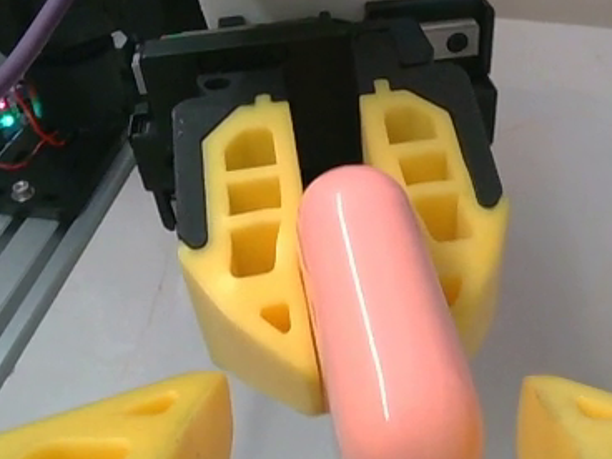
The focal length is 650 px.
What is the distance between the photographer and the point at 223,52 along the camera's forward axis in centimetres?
15.6

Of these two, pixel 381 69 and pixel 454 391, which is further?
pixel 381 69

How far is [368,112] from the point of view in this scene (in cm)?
14.2

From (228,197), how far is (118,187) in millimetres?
329

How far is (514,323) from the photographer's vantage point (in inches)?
13.97

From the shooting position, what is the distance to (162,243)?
0.403m

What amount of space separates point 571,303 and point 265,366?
288 millimetres

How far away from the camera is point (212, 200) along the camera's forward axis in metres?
0.132

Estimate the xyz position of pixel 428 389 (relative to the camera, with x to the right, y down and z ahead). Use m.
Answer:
(0.017, 0.022, 0.091)

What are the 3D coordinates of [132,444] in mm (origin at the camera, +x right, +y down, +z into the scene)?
(-18, 23, 74)

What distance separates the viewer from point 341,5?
169 millimetres

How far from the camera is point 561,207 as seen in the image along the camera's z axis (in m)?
0.421

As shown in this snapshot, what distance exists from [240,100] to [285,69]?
0.021 m

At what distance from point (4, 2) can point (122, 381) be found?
0.223 meters

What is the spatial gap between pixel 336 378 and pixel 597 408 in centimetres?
3.6

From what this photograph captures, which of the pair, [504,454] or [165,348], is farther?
[165,348]

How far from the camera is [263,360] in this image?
122 millimetres

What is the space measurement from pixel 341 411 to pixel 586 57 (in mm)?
561

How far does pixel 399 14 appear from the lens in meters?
0.170

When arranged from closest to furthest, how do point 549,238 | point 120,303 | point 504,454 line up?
1. point 504,454
2. point 120,303
3. point 549,238

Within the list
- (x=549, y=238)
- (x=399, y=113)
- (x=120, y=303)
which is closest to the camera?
(x=399, y=113)

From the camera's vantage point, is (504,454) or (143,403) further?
(504,454)

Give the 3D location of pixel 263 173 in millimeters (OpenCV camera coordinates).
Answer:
(-8, -12, 134)
